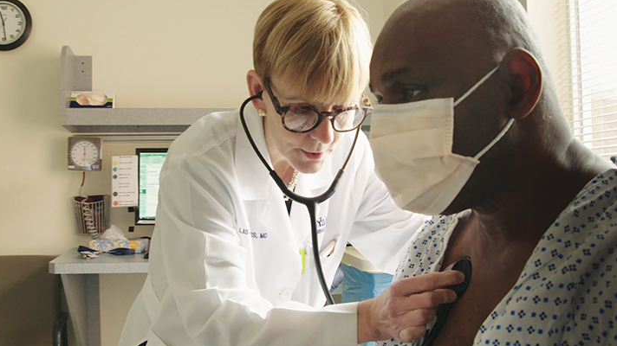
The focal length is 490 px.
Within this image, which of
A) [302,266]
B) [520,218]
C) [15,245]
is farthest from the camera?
[15,245]

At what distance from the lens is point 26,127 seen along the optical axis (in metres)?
2.84

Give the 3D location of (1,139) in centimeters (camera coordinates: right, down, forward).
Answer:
(-177, -19, 283)

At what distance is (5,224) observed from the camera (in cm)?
282

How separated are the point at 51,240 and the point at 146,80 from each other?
1.09 m

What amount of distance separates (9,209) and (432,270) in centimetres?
279

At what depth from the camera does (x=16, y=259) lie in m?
2.69

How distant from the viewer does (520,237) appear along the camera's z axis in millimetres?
671

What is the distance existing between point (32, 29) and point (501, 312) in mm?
3080

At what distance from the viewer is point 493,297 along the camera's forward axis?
676mm

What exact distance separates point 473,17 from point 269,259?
766mm

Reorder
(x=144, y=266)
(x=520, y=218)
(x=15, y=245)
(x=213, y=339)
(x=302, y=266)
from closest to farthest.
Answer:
(x=520, y=218) → (x=213, y=339) → (x=302, y=266) → (x=144, y=266) → (x=15, y=245)

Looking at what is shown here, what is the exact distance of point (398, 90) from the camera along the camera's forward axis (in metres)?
0.66

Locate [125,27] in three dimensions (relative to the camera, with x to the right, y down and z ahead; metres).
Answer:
(-1.09, -0.86, 2.93)

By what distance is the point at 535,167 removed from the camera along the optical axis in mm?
633

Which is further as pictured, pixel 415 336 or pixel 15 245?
pixel 15 245

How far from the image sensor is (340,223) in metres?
1.32

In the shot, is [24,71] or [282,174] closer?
[282,174]

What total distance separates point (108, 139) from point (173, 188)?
2071 millimetres

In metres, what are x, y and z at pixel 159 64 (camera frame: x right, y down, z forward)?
(-0.89, -0.65, 2.95)

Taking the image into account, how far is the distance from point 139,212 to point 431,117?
98.3 inches

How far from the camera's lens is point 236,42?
302 cm

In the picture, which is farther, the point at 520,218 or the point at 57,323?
the point at 57,323
